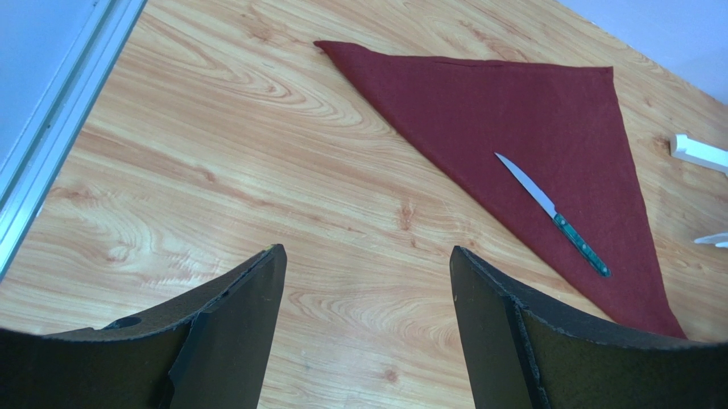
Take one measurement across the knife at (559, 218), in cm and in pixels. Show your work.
True size: about 22.1 cm
Opposite edges: (506, 157), (608, 276)
Size in the image = sqrt((608 - 506)^2 + (276 - 157)^2) = 157 px
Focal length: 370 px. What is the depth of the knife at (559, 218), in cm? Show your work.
Distance from the camera = focal length * true size / size in the image = 370 * 22.1 / 157 = 52.1 cm
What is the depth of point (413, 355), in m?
0.396
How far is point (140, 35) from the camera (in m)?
0.357
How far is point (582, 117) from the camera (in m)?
0.544
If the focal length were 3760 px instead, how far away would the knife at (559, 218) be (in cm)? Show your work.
Distance from the camera = focal length * true size / size in the image = 3760 * 22.1 / 157 = 529.3 cm
